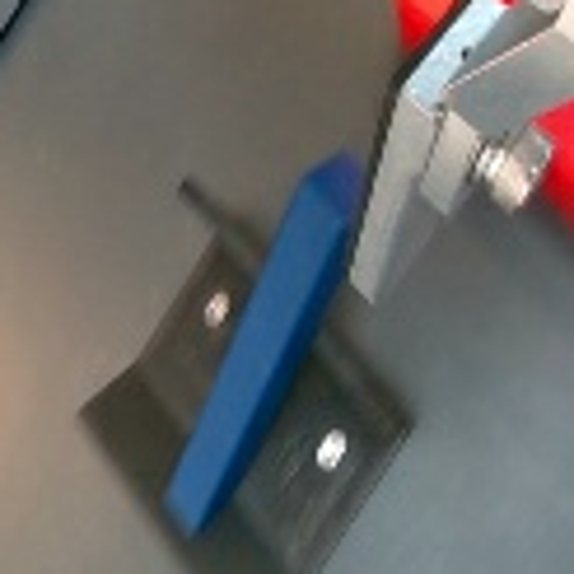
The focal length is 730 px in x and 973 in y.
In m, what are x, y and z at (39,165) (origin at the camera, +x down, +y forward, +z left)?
(-0.053, 0.410, 0.145)

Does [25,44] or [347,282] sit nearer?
[347,282]

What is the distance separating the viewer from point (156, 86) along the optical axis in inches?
15.75

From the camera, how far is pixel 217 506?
0.343m

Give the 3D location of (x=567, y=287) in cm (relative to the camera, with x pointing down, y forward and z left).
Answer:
(-0.1, 35.3, -12.5)

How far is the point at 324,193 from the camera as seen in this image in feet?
0.840

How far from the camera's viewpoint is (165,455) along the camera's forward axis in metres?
0.361

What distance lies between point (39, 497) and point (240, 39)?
219 millimetres

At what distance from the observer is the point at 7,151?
0.415 m

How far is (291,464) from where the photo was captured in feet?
1.188

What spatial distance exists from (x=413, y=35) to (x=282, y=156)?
0.079 meters

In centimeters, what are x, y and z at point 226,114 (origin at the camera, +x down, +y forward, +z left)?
(-7.0, 39.1, 3.3)

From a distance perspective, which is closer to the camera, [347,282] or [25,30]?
[347,282]

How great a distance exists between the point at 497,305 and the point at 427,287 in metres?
0.031

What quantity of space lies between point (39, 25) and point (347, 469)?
0.261 m

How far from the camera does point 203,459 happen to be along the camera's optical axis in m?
0.323

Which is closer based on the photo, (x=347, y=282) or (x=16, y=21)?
(x=347, y=282)

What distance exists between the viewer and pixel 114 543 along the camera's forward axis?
38.3 cm

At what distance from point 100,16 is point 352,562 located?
0.262 meters

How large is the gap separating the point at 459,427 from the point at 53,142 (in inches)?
9.73

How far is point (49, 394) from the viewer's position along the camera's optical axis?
0.397 m
